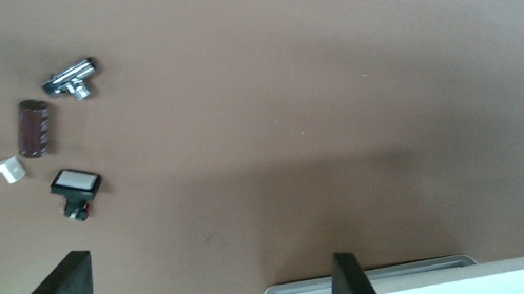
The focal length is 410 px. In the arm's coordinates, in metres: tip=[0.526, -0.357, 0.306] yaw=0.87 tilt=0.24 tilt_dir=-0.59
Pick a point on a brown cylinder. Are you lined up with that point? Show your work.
Brown cylinder: at (36, 126)
Going straight down, the gripper lands at: (219, 85)
Offset right in the image ≈ -0.202 m
Offset up in the image ≈ -0.036 m
Image right, in the arm's axes = (cos(yaw), sin(yaw)) = (cos(0.87), sin(0.87)) = (0.645, 0.764)
Image up, in the arm's axes = (-sin(yaw), cos(yaw)) = (-0.764, 0.645)
Move = offset right × image right + offset up × image up = -0.202 × (0.645, 0.764) + (-0.036) × (-0.764, 0.645) = (-0.103, -0.178) m
Target = tip + move = (0.526, -0.357) + (-0.103, -0.178) = (0.423, -0.535) m
Length of the move = √((-0.103)² + (-0.178)²) = 0.206 m
Lined up (within 0.02 m)? 0.206 ≥ 0.02, so no
